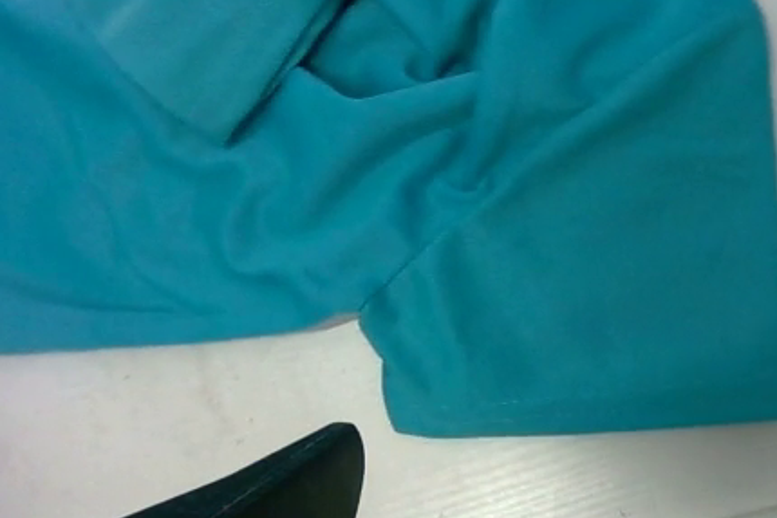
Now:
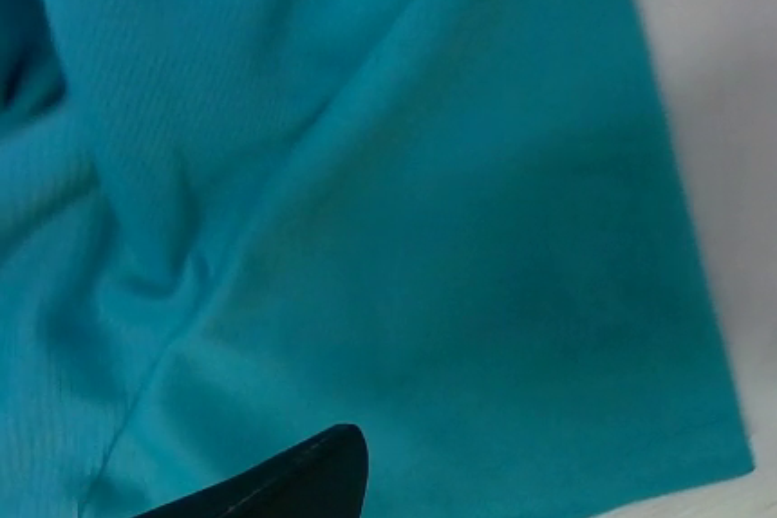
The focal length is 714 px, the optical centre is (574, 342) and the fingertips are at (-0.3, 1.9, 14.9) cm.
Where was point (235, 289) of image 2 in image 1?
[501, 197]
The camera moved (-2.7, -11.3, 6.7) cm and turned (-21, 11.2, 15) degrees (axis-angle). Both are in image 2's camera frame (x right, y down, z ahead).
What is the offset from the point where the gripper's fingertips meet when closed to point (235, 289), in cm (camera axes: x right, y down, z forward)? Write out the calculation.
In image 1: (501, 197)
Lens distortion: small
Corrected for the turn = (501, 197) rotated by (21, -11.2, -15) degrees = (249, -74)
Parallax in y = -74 - 289 = -363 px
Pixels from centre = -74 - 342 = -416 px
Depth = (focal length * move down - pixels from centre * move ahead) / parallax = (714 * (-11.3) - (-416) * 6.7) / (-363) = (-8068.2 - (-2787.2)) / (-363) = -5281 / (-363) = 14.5 cm
Right of the camera = (x - centre x) * depth / focal length = (235 - 574) * 14.5 / 714 = -6.9 cm
Down from the camera = (y - centre y) * depth / focal length = (289 - 342) * 14.5 / 714 = -1.1 cm
From the fingertips = (right, down, depth) - fingertips = (-6.9, -1.1, 14.5) - (-0.3, 1.9, 14.9) = (-6.6, -3.0, -0.4) cm
Is that point where the fingertips would close? no
